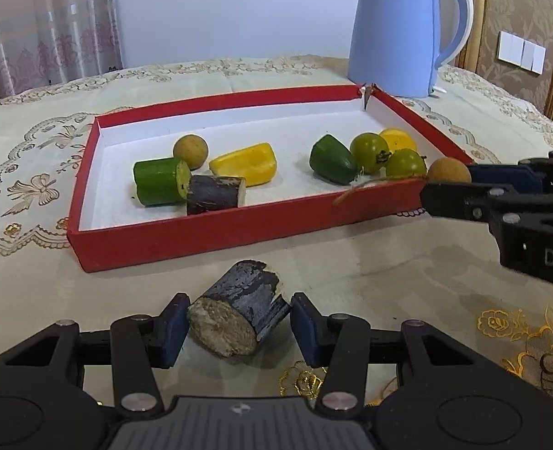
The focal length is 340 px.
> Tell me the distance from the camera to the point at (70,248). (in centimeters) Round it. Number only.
20
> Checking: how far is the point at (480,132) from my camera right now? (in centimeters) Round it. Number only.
40
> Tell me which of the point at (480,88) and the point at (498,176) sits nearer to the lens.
point at (498,176)
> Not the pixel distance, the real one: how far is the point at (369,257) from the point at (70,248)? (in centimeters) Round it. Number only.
20
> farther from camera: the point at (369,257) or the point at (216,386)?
point at (369,257)
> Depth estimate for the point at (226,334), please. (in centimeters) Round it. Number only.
13
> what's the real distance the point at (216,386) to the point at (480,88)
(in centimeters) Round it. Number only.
77
